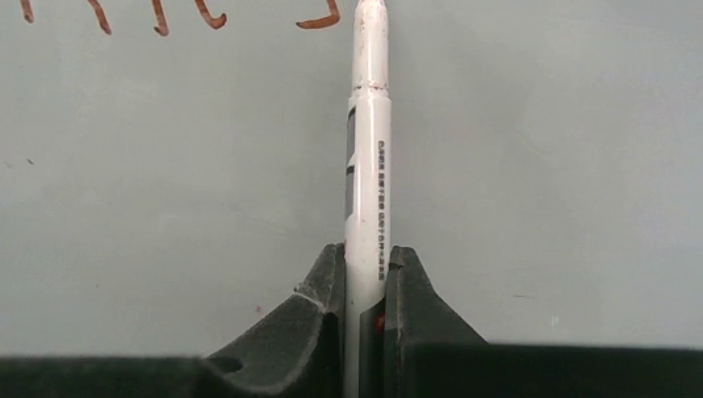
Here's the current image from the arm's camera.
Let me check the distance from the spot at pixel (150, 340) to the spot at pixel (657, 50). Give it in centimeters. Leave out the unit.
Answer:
23.9
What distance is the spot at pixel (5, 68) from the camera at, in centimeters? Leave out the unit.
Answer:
17.8
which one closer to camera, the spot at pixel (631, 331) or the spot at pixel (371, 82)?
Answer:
spot at pixel (371, 82)
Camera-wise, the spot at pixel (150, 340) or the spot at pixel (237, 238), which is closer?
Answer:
spot at pixel (237, 238)
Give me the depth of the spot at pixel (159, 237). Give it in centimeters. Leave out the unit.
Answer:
22.2
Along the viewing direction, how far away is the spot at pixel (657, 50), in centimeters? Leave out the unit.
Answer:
14.8
